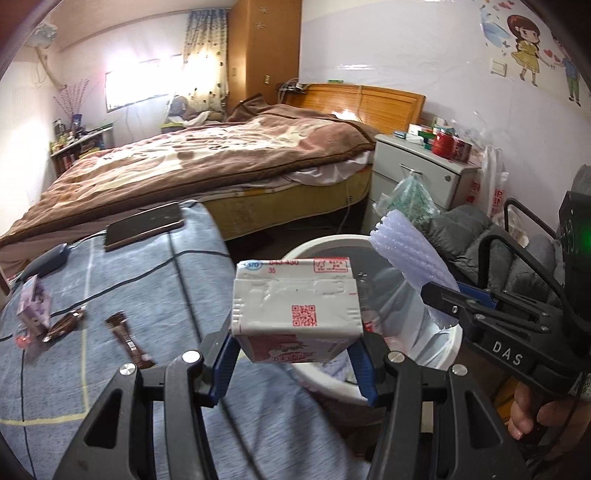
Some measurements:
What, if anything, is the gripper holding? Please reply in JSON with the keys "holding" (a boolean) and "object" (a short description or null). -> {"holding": true, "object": "small white box with red printing"}
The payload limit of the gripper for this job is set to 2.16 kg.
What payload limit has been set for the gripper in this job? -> The payload limit has been set to 2.16 kg.
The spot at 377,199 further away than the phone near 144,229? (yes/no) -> Yes.
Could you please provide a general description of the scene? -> The photograph shows a bedroom with a brown-patterned bed, a nightstand, and a bright window with a curtain. In the foreground, a black gripper is positioned near a blue cloth-covered surface bearing several small items and a white waste bin lined with a bag. Cartoon figures decorate the wall at the upper right.
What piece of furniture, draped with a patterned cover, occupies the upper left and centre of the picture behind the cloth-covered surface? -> A bed.
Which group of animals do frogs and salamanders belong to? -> Frogs and salamanders belong to the amphibians.
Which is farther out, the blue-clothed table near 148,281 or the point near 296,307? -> The blue-clothed table.
